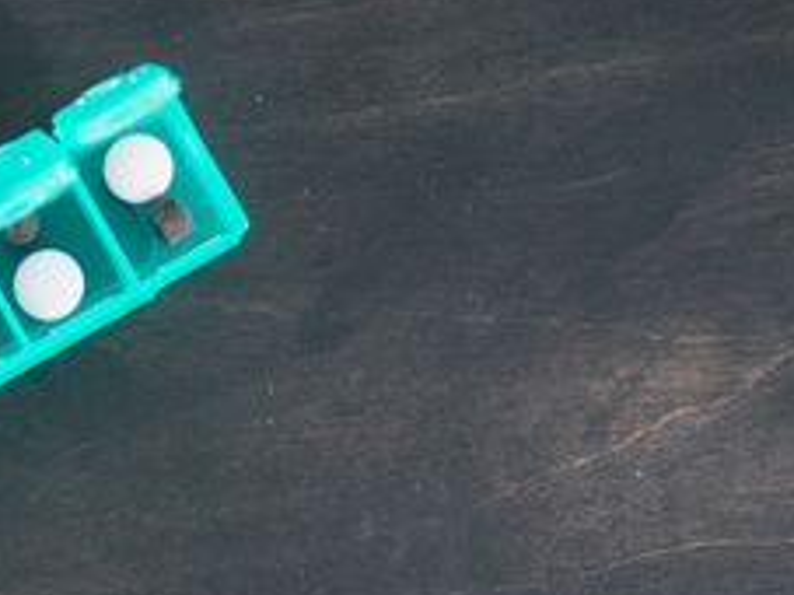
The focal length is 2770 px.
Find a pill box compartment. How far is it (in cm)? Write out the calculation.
Position in the image: (187, 180)
Opposite edges: (103, 85), (201, 260)
Apparent size = sqrt((201 - 103)**2 + (260 - 85)**2) = 201 px
Actual size ~ 3.3 cm
Distance from the camera = focal length * actual size / apparent size = 2770 * 3.3 / 201 = 45.5 cm
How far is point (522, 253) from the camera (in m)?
0.47
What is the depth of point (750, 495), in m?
0.47
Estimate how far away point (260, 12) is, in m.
0.47
